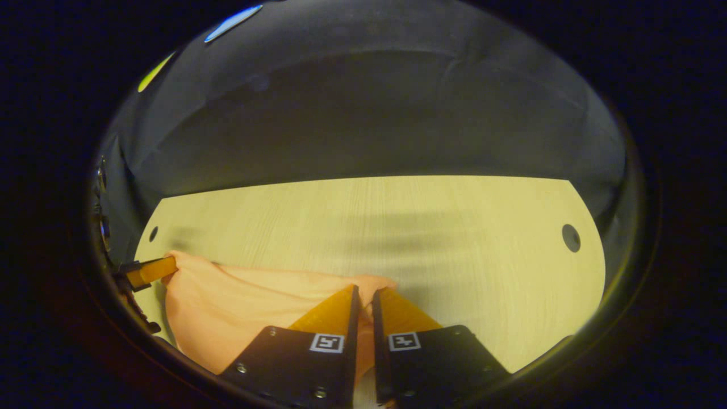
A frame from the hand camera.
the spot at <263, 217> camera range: 224 millimeters
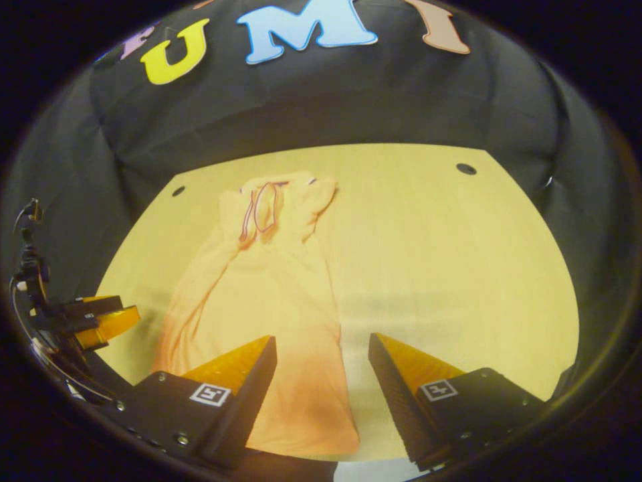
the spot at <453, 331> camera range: 191 millimeters
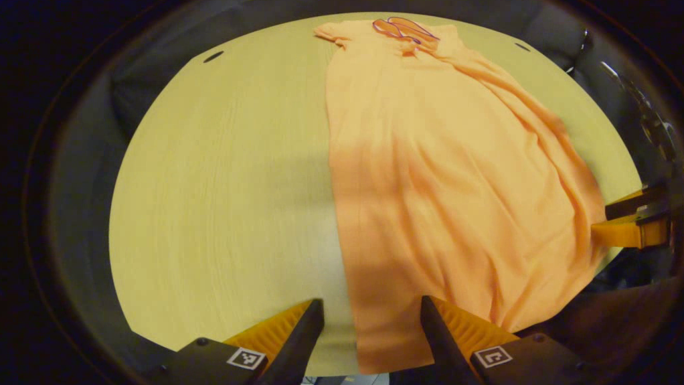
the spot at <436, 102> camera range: 179 millimeters
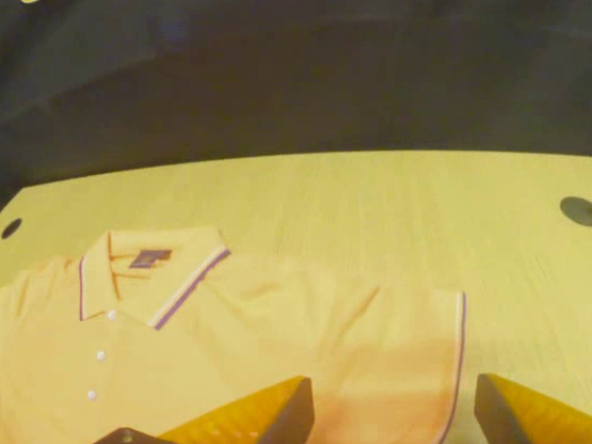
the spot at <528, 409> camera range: 84 millimeters
